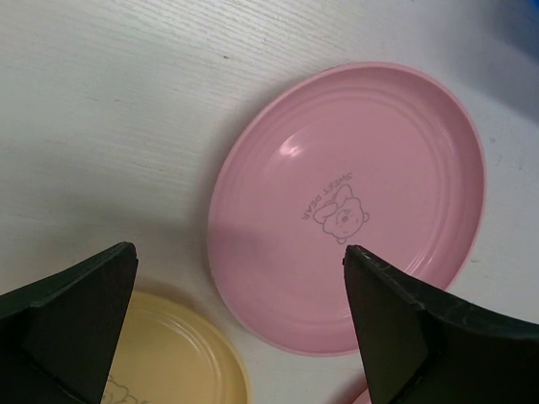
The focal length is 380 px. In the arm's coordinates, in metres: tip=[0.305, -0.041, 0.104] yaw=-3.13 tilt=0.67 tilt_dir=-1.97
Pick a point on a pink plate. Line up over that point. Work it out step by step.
Pink plate: pixel (365, 156)
Spot straight below the gripper: (198, 196)
Error right in the picture: about 0.112 m
Error up in the picture: about 0.022 m
Picture right, in the arm's axes = (cos(yaw), sin(yaw)) = (cos(-3.13), sin(-3.13)) = (-1.000, -0.012)
Picture up, in the arm's axes = (-sin(yaw), cos(yaw)) = (0.012, -1.000)
Move = error right * picture right + error up * picture up = 0.112 * (-1.000, -0.012) + 0.022 * (0.012, -1.000) = (-0.112, -0.023) m
Goal = tip + move = (0.305, -0.041) + (-0.112, -0.023) = (0.193, -0.064) m
Distance to move = sqrt((-0.112)^2 + (-0.023)^2) = 0.114 m
Lined up before moving (within 0.02 m)? 0.114 >= 0.02, so no
